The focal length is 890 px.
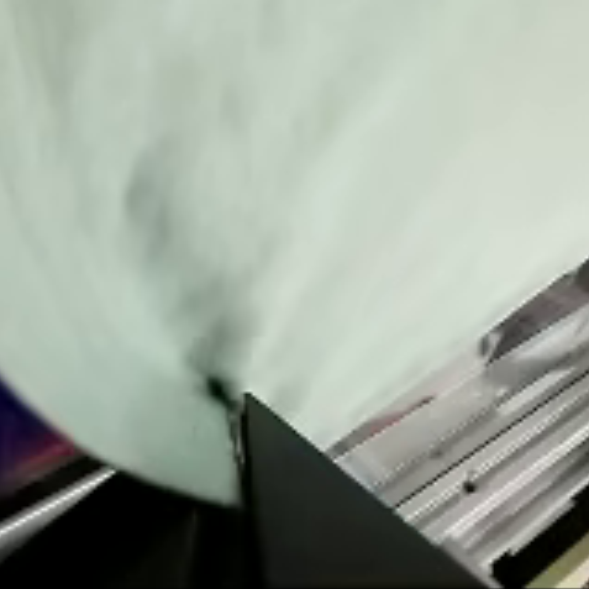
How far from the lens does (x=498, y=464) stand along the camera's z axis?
1.316 ft

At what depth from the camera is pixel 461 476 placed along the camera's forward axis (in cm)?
37.5

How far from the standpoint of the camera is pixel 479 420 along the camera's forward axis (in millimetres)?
337

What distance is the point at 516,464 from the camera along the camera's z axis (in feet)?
1.37

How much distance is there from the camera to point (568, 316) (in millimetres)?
318

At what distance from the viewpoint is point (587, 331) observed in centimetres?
34.7

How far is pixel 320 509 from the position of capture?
126 mm

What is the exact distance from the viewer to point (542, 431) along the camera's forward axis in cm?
41.1

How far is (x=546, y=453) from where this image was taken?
0.43m
